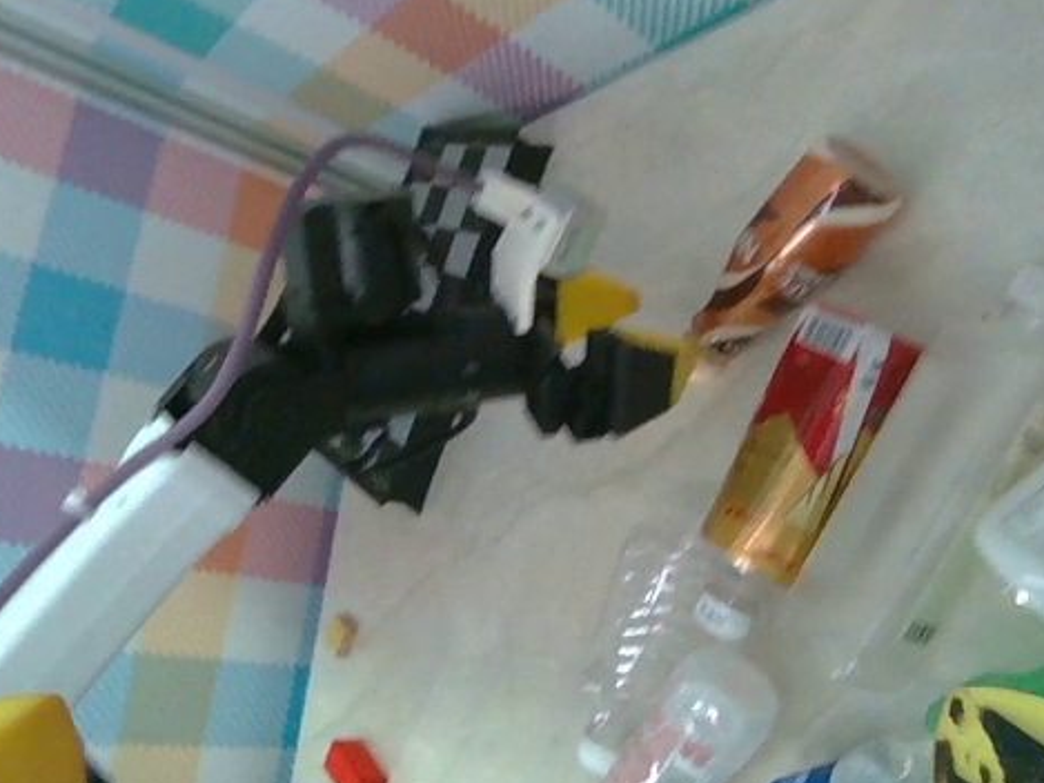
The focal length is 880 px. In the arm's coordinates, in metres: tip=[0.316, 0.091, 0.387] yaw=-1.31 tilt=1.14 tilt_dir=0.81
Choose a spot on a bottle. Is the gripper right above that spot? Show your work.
Bottle: at (715, 715)
Where the gripper would land: right of the picture
Offset right in the picture ≈ -0.203 m
Offset up in the picture ≈ 0.035 m
Picture right, in the arm's axes = (cos(yaw), sin(yaw)) = (cos(-1.31), sin(-1.31)) = (0.258, -0.966)
Picture up, in the arm's axes = (-sin(yaw), cos(yaw)) = (0.966, 0.258)
Move = offset right × picture right + offset up × picture up = -0.203 × (0.258, -0.966) + 0.035 × (0.966, 0.258) = (-0.019, 0.205) m
New position = tip + move = (0.316, 0.091) + (-0.019, 0.205) = (0.297, 0.296) m
Length of the move = √((-0.019)² + 0.205²) = 0.206 m
Lined up (within 0.02 m)? 0.206 ≥ 0.02, so no
